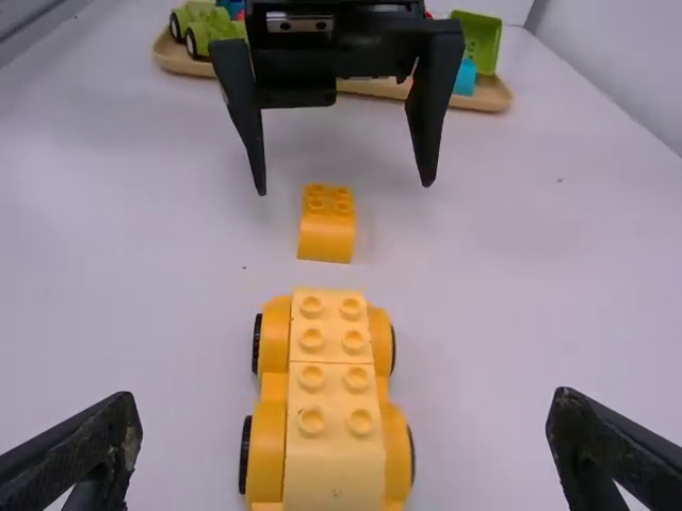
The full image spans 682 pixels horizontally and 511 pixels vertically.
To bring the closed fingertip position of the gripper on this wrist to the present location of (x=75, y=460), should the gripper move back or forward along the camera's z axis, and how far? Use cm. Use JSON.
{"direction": "back", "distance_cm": 2.2}

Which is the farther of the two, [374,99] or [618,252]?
[374,99]

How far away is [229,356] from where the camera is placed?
0.194m

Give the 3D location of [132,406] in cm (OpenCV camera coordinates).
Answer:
(-4.7, 3.3, 9.3)

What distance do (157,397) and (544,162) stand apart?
36.8 cm

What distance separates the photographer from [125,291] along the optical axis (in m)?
0.210

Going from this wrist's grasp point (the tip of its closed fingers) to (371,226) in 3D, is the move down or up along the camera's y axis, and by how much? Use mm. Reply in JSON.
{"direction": "up", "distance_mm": 57}

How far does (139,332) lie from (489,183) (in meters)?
0.277

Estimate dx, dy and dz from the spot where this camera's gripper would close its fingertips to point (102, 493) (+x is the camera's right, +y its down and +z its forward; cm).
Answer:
(-4.8, 1.1, -1.3)

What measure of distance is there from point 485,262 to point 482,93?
0.922 feet

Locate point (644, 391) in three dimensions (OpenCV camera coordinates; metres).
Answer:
(0.156, 0.068, 0.214)

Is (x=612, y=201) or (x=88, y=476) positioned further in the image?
(x=612, y=201)

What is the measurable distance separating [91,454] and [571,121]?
1.735 feet

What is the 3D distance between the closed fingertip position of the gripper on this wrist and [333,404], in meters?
0.049

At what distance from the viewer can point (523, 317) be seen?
23.9 centimetres

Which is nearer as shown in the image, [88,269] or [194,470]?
[194,470]

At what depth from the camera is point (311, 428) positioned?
134 millimetres

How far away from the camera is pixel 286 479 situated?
0.129m

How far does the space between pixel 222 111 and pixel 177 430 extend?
280mm

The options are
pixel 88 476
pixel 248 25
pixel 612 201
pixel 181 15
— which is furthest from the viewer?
pixel 181 15

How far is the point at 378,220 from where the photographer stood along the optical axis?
0.283 metres

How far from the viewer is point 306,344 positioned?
0.154m

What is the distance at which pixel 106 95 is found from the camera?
0.352 metres

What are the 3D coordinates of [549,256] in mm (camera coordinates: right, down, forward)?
(141, -3, 284)

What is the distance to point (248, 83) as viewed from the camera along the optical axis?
0.722 ft

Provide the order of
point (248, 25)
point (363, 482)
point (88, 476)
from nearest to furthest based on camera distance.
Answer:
point (88, 476) < point (363, 482) < point (248, 25)

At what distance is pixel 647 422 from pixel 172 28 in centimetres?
51.3
